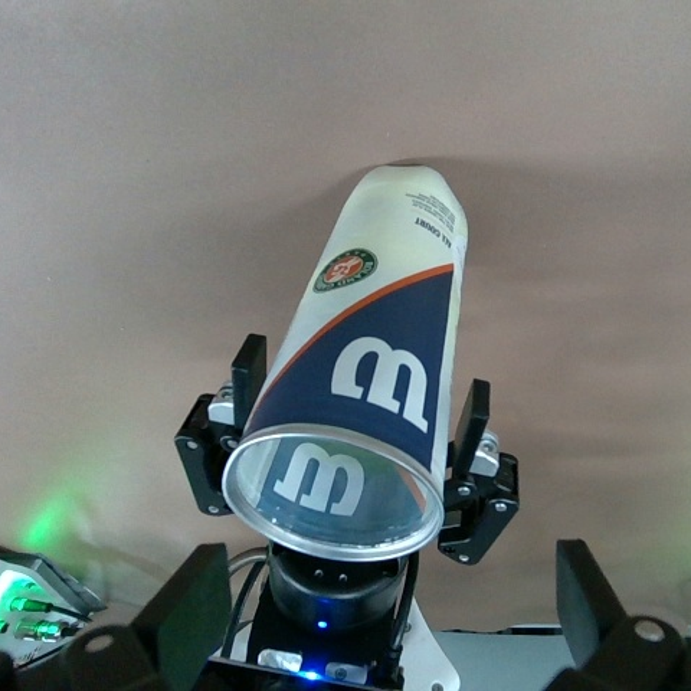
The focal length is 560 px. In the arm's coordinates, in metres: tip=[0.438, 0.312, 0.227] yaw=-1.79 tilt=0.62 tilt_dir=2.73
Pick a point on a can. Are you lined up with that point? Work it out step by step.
Can: pixel (336, 467)
Where the gripper would land if it went straight down: (408, 472)
Offset right in the picture ≈ -0.029 m
Offset up in the picture ≈ -0.015 m
Picture right, in the arm's axes = (cos(yaw), sin(yaw)) = (cos(-1.79), sin(-1.79)) = (-0.217, -0.976)
Picture up, in the arm's axes = (-sin(yaw), cos(yaw)) = (0.976, -0.217)
Move = offset right × picture right + offset up × picture up = -0.029 × (-0.217, -0.976) + (-0.015) × (0.976, -0.217) = (-0.008, 0.032) m
New position = tip + move = (0.438, 0.312) + (-0.008, 0.032) = (0.430, 0.344) m
Length of the move = √((-0.008)² + 0.032²) = 0.033 m
Lined up (within 0.02 m)? 0.033 ≥ 0.02, so no
